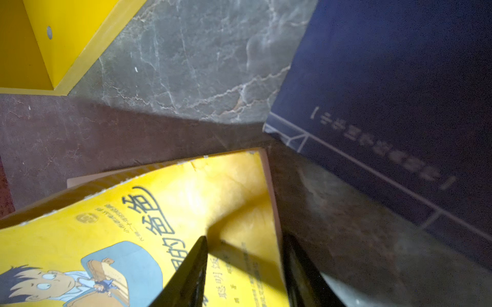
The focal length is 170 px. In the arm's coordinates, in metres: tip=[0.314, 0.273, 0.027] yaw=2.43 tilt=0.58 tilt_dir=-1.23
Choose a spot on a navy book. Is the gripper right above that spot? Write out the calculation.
Navy book: at (386, 106)
Going straight down, the gripper lands at: (240, 248)
Error right in the picture ≈ 0.055 m
Error up in the picture ≈ 0.070 m
Picture right, in the arm's axes = (cos(yaw), sin(yaw)) = (cos(2.43), sin(2.43)) = (-0.757, 0.653)
Picture up, in the arm's axes = (-sin(yaw), cos(yaw)) = (-0.653, -0.757)
Move = error right × picture right + error up × picture up = 0.055 × (-0.757, 0.653) + 0.070 × (-0.653, -0.757) = (-0.087, -0.017) m
Goal = tip + move = (0.314, 0.273) + (-0.087, -0.017) = (0.227, 0.256) m
Length of the move = √((-0.087)² + (-0.017)²) = 0.089 m
Lined up (within 0.02 m)? 0.089 ≥ 0.02, so no
